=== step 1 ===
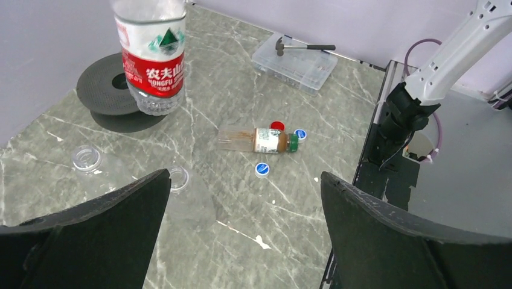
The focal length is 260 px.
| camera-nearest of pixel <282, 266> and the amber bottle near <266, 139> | pixel <282, 266> |
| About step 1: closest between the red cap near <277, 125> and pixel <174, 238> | pixel <174, 238> |
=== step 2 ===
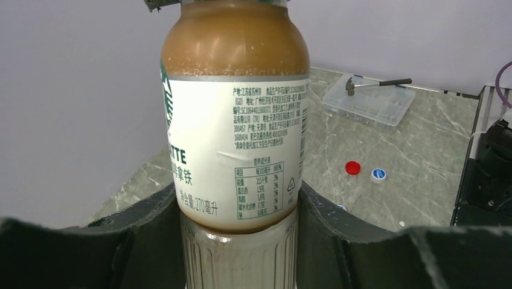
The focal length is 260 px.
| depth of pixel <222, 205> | 3.3 in |
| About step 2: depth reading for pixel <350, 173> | 23.1 in |
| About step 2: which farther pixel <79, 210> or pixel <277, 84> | pixel <79, 210> |
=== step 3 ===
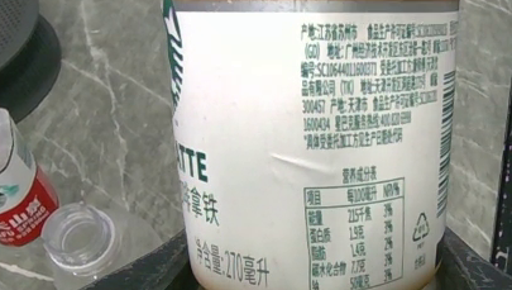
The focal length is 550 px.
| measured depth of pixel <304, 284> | 3.4 in |
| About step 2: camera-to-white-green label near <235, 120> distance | 3.0 in |
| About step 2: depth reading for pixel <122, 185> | 27.4 in |
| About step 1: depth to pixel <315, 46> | 28.3 in |
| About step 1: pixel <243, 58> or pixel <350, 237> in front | pixel <350, 237> |
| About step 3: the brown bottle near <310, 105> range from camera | 3.0 in |
